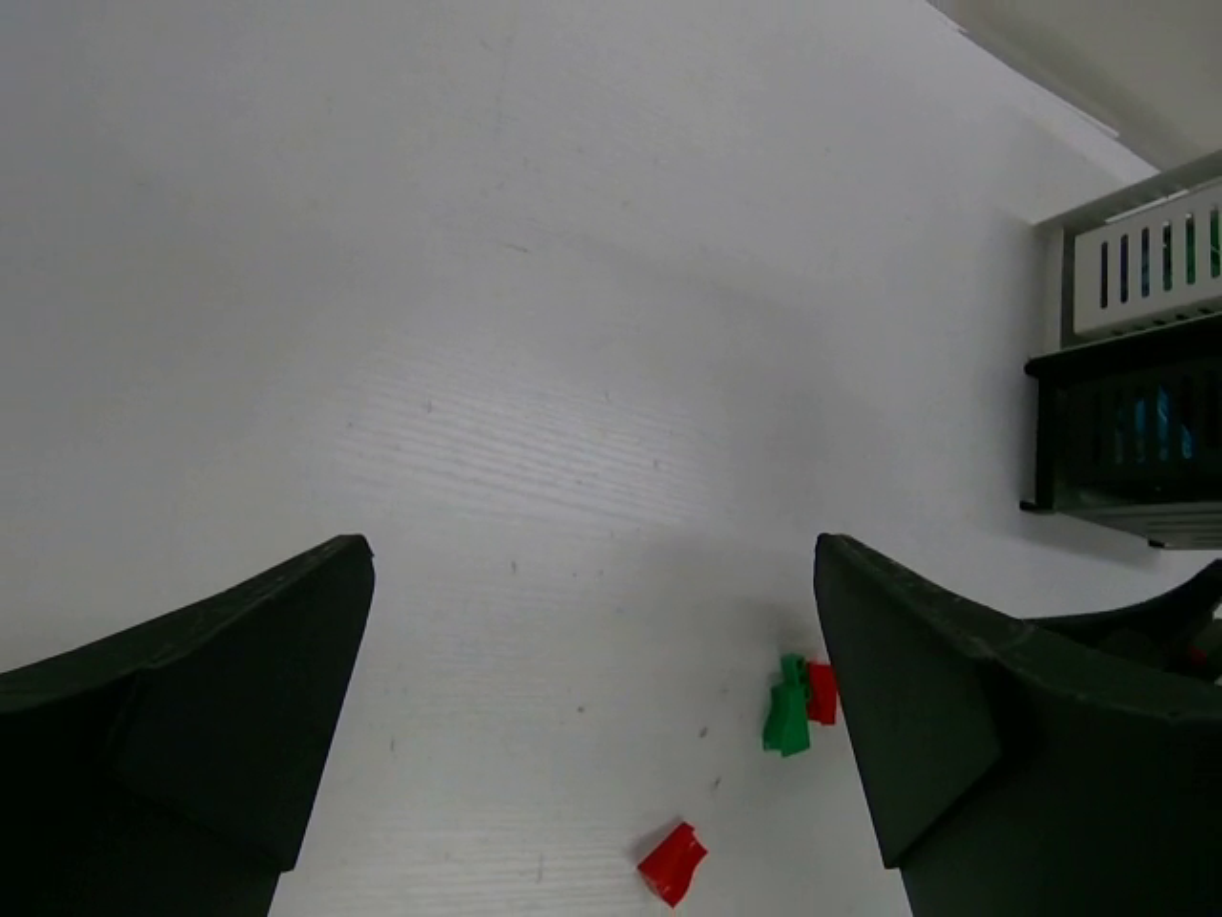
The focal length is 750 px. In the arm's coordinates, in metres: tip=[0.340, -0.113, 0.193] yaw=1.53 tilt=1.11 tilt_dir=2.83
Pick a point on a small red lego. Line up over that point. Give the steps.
Small red lego: pixel (669, 870)
Going straight down, the gripper lands at: (394, 568)
Offset right in the image ≈ 0.131 m
Offset up in the image ≈ -0.140 m
Image right, in the arm's axes = (cos(yaw), sin(yaw)) = (cos(1.53), sin(1.53)) = (0.041, 0.999)
Image up, in the arm's axes = (-sin(yaw), cos(yaw)) = (-0.999, 0.041)
Move = offset right · image right + offset up · image up = 0.131 · (0.041, 0.999) + (-0.140) · (-0.999, 0.041) = (0.145, 0.125) m
Goal = tip + move = (0.340, -0.113) + (0.145, 0.125) = (0.485, 0.012) m
Length of the move = √(0.145² + 0.125²) = 0.191 m
Lined up before the move (within 0.02 m)? 0.191 ≥ 0.02, so no
